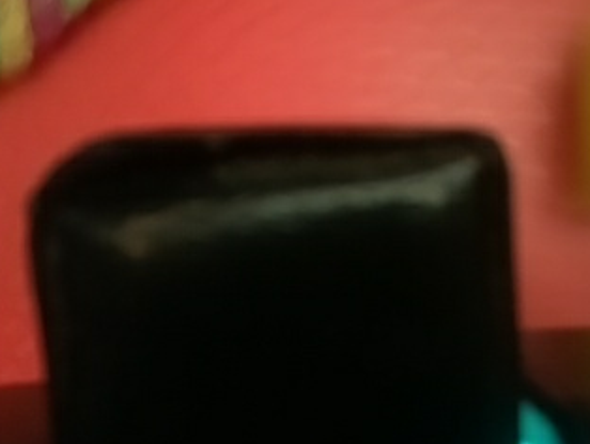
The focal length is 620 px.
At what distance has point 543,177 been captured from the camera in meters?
0.133

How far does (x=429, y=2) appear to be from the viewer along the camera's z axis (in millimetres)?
138

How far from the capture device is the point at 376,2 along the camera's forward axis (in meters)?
0.140

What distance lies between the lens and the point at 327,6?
14.1cm

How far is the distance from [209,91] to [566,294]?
0.092m

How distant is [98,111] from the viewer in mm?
148

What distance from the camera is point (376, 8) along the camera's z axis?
5.49 inches

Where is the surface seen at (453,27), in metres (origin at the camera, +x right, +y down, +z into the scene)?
(0.036, -0.044, 0.137)

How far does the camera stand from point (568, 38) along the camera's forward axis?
0.434 feet

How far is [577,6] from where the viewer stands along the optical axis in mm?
132

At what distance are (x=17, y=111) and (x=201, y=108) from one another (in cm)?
4.7

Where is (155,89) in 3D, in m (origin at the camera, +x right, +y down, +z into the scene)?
(-0.033, -0.031, 0.146)

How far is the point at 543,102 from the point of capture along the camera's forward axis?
0.133m

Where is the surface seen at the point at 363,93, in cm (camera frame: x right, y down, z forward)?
(1.5, -2.9, 14.0)
